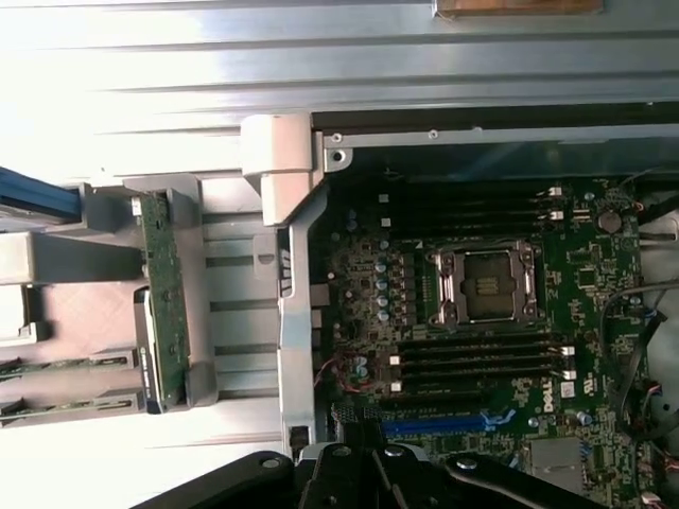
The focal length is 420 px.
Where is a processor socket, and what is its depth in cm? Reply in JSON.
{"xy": [486, 281], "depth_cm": 36.2}
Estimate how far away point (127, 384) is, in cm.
36.2
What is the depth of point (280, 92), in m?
0.386
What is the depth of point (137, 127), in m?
0.382
